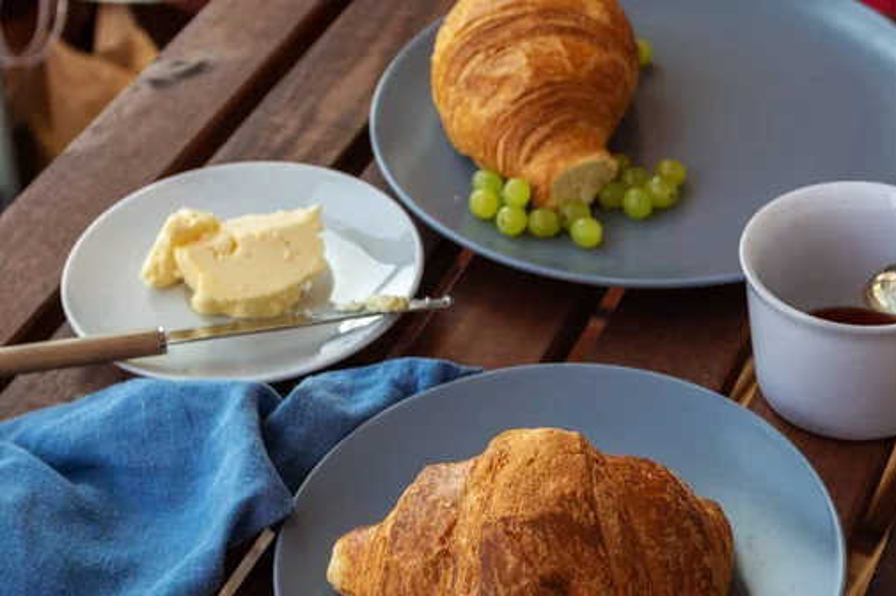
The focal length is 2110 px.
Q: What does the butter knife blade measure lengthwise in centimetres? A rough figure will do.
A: 11 cm
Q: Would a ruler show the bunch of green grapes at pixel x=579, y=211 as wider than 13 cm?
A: no
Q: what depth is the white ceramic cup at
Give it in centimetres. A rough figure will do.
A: 82 cm
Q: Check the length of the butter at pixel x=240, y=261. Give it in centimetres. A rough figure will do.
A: 7 cm
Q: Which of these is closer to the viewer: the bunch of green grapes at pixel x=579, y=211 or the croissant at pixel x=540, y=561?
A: the croissant
